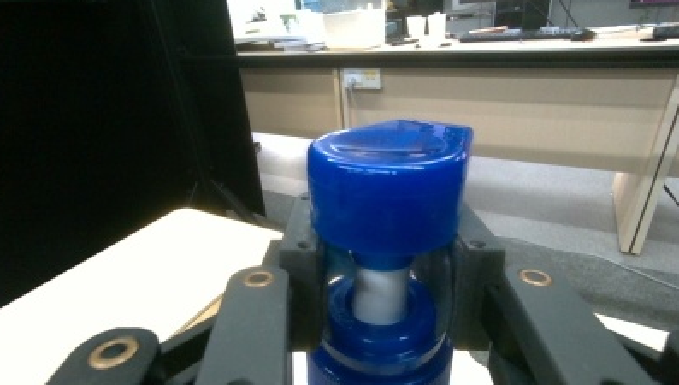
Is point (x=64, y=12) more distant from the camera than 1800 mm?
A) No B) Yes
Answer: A)
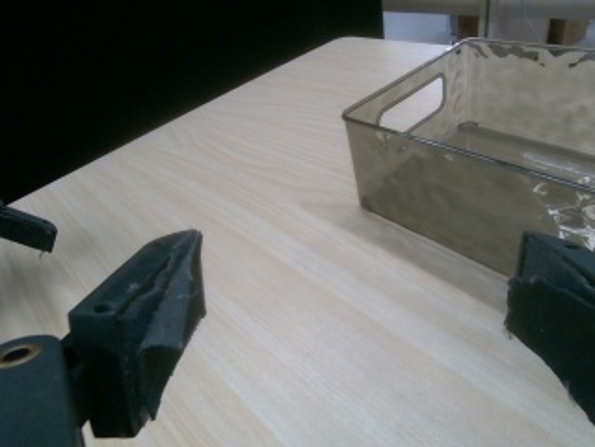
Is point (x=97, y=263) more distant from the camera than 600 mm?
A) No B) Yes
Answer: A)
